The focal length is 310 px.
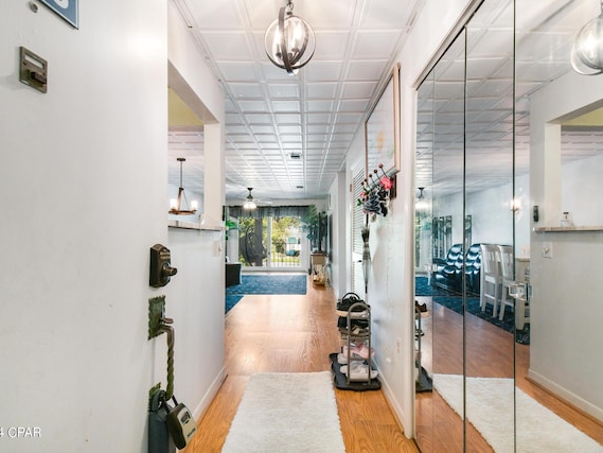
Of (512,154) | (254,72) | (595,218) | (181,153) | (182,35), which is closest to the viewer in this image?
(595,218)

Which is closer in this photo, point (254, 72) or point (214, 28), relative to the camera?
point (214, 28)

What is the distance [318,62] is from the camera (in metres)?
2.17

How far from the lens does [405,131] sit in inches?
76.9

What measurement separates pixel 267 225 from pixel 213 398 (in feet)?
28.7

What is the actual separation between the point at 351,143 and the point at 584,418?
12.3ft

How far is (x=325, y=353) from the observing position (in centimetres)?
325

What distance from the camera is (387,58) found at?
84.0 inches

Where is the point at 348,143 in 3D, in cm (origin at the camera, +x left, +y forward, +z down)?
(-64, 417, -113)

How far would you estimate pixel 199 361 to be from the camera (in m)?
2.10

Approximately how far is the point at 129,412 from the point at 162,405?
0.16 metres

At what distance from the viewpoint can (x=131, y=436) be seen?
3.03 ft

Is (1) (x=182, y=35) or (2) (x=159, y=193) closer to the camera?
(2) (x=159, y=193)

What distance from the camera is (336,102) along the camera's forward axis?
2.85 m

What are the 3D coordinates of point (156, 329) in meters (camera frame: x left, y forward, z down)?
(0.50, 1.06, 0.35)

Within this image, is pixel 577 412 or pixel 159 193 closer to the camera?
pixel 577 412

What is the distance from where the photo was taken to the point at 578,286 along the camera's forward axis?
0.77 m

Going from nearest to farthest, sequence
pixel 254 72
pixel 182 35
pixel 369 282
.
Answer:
pixel 182 35 → pixel 254 72 → pixel 369 282

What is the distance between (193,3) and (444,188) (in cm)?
166

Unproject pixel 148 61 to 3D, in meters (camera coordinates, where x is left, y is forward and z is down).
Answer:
(0.51, 1.03, -0.55)

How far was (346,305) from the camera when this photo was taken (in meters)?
2.78

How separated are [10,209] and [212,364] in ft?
6.98

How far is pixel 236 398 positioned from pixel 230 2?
2598mm
